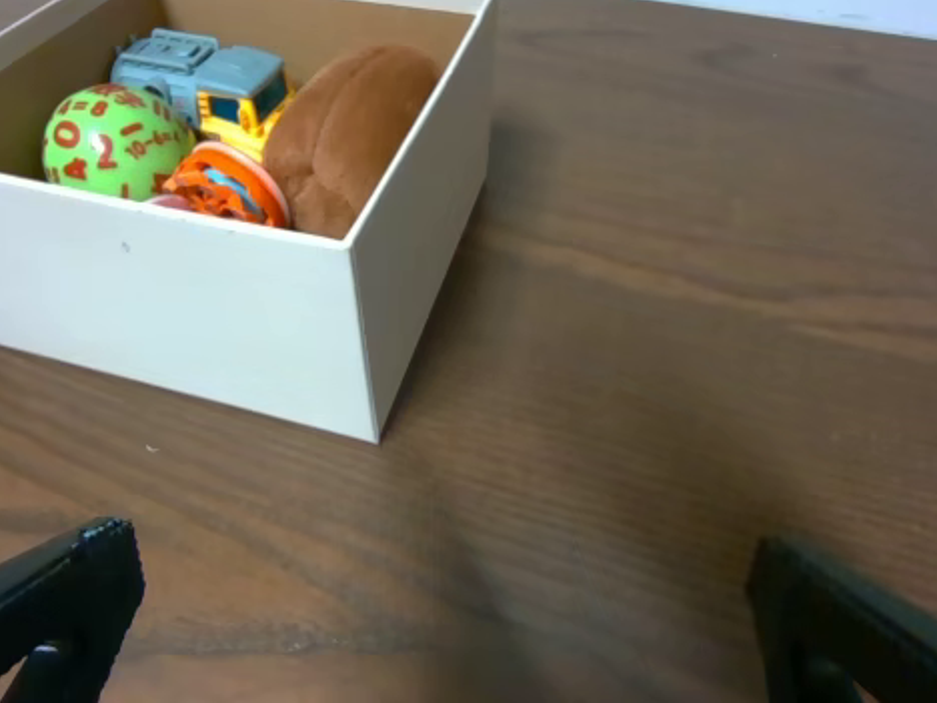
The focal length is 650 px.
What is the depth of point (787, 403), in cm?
26.9
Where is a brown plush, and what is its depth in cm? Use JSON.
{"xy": [349, 119], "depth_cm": 26.0}
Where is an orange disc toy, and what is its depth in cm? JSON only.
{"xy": [219, 181], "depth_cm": 26.1}
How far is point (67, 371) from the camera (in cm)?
27.9
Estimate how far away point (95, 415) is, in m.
0.265
